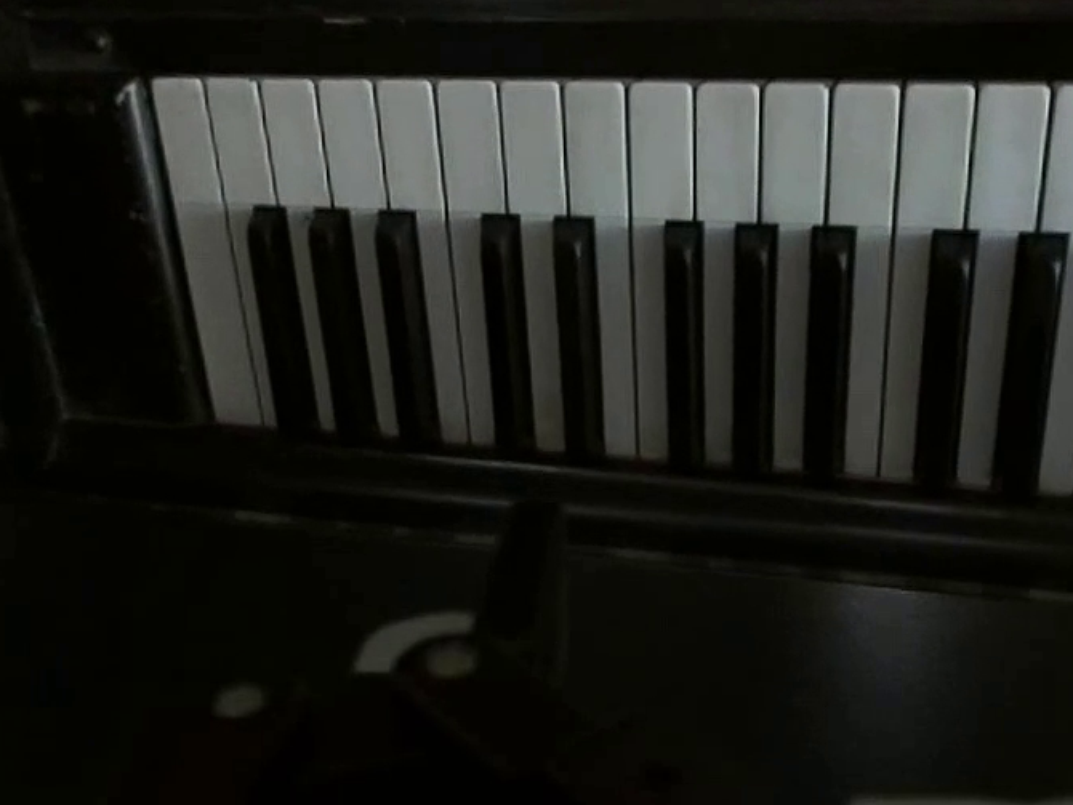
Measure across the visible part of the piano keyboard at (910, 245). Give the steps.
True size ≈ 14.4 cm
Edge pixels: (908, 482), (912, 83)
Apparent size = √((912 − 908)² + (482 − 83)²) = 399 px
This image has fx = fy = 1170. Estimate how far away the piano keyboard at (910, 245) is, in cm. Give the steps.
Depth = focal length × true size / apparent size = 1170 × 14.4 / 399 = 42.2 cm
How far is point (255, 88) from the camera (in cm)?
43.9
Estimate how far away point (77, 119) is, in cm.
45.0
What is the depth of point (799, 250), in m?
0.415
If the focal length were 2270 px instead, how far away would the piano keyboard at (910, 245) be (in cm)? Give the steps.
Depth = focal length × true size / apparent size = 2270 × 14.4 / 399 = 81.9 cm
